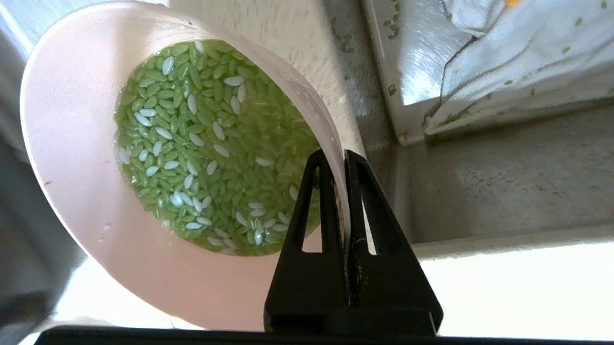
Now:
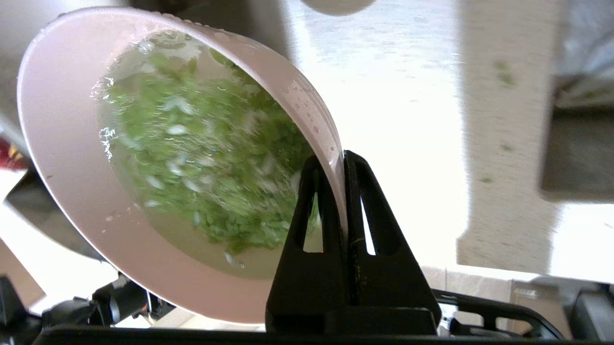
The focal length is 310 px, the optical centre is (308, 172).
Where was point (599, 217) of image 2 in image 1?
[454, 278]
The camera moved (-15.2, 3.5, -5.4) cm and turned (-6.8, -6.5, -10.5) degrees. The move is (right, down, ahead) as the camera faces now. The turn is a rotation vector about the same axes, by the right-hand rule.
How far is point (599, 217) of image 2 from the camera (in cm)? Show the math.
In image 1: (454, 278)
Lens distortion: small
Corrected for the turn = (454, 278) rotated by (6.8, 6.5, 10.5) degrees = (473, 271)
Parallax in x = 473 - 599 = -126 px
Pixels from centre = 473 - 308 = 165 px
Depth = (focal length * move right - pixels from centre * move ahead) / parallax = (310 * (-15.2) - 165 * (-5.4)) / (-126) = (-4712 - (-891)) / (-126) = -3821 / (-126) = 30.3 cm
